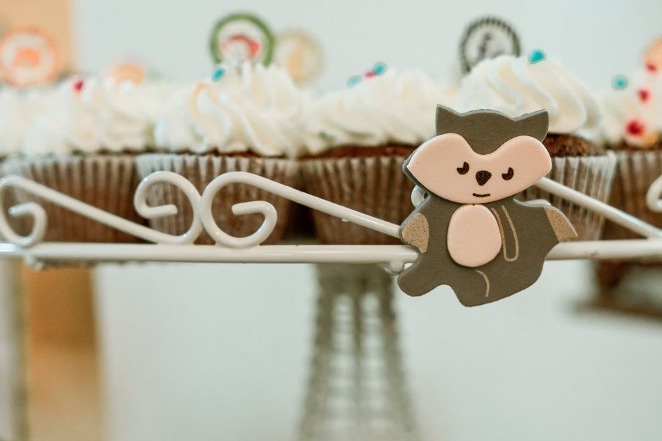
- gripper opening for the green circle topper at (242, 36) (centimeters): 2.8
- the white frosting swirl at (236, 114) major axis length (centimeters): 6.6
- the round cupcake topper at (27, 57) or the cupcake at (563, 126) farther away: round cupcake topper
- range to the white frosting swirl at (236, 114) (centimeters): 48.4
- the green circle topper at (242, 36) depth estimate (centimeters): 52.5
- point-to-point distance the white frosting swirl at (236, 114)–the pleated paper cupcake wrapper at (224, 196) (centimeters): 3.5
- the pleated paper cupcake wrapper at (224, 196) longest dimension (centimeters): 6.6
